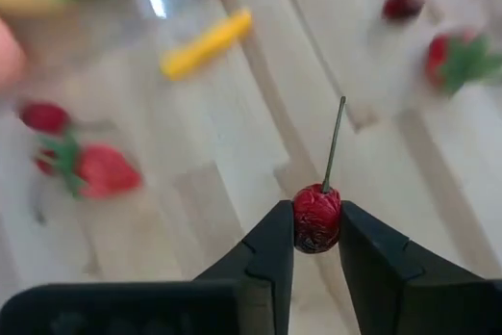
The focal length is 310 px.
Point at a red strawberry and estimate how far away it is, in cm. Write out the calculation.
Position in the image: (105, 170)
Opposite edges: (108, 146), (108, 196)
Span in the image = 196 - 146 = 50 px
True span ≈ 2.8 cm
Distance from the camera = focal length * true span / span in the image = 310 * 2.8 / 50 = 17.4 cm
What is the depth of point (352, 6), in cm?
20.9
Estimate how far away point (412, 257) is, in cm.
6.6
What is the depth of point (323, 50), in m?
0.205
